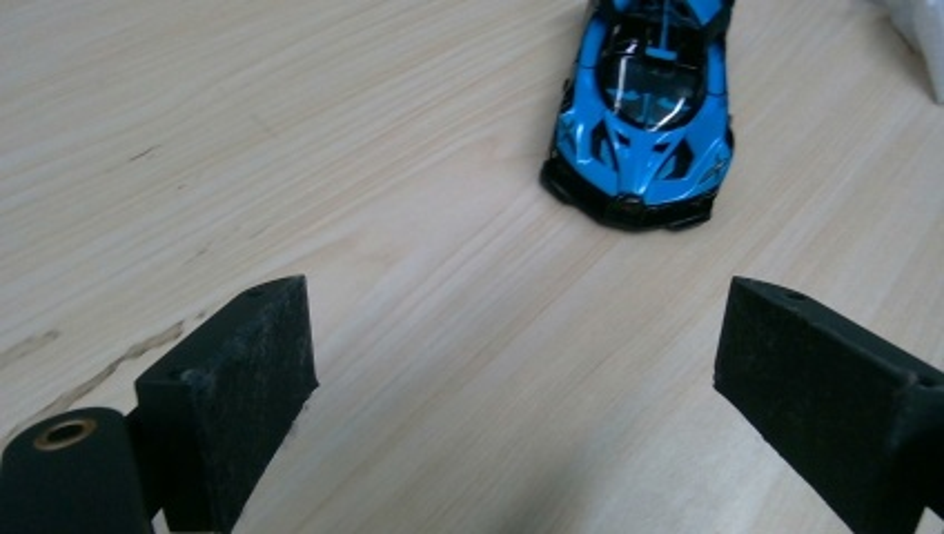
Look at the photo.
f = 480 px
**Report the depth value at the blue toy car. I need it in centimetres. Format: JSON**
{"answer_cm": 18.0}

